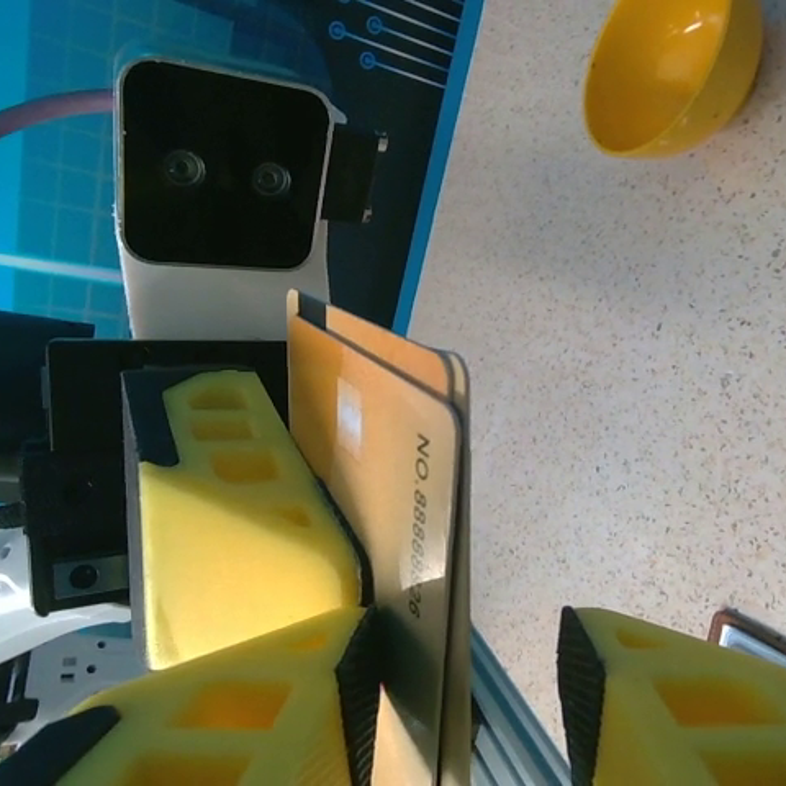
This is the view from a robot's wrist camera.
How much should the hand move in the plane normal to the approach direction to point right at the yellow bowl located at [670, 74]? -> Right 13 cm / up 8 cm
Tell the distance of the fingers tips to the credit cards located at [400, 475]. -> ~3 cm
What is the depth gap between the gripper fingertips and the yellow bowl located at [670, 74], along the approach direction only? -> ~37 cm
